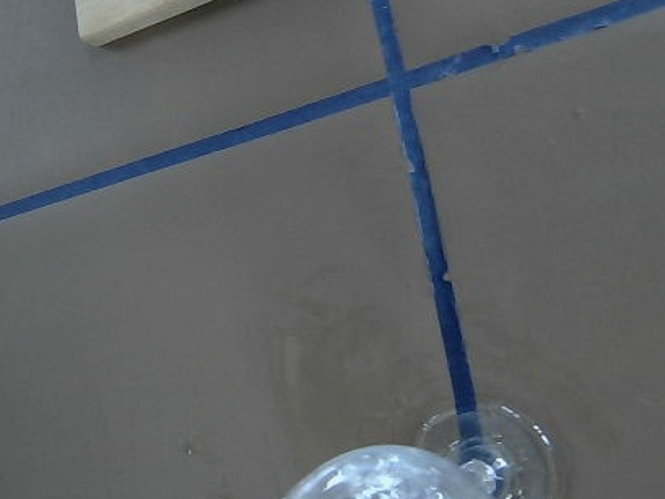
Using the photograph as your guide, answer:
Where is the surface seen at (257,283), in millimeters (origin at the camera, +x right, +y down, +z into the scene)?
(-42, 19, 421)

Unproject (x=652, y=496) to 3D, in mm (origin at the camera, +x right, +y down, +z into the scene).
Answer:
(138, 107, 344)

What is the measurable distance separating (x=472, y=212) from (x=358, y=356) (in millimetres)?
95

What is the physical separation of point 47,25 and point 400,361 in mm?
323

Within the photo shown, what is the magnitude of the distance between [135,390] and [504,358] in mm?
218

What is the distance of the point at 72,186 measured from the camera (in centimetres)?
47.5

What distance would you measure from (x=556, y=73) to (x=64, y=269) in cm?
31.6

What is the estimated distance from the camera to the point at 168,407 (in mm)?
441

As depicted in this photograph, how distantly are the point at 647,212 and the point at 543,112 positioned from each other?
0.214 feet

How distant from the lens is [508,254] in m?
0.370

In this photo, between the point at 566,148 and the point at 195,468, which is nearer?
the point at 566,148

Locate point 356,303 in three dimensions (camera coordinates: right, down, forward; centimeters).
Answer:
(1.3, 2.8, 39.9)

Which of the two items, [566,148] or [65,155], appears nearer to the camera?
[566,148]

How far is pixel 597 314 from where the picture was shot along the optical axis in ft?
1.164

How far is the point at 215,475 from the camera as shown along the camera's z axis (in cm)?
42.8

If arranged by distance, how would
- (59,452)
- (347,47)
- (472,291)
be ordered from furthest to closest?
1. (59,452)
2. (347,47)
3. (472,291)

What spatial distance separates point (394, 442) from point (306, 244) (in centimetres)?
11.2

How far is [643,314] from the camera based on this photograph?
34.8 cm

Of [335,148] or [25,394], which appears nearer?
[335,148]

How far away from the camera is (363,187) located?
39.9 centimetres

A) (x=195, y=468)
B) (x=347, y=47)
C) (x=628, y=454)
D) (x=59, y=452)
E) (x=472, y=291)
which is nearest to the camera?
(x=628, y=454)

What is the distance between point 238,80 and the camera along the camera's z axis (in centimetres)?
43.1

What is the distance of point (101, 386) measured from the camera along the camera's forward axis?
460 millimetres
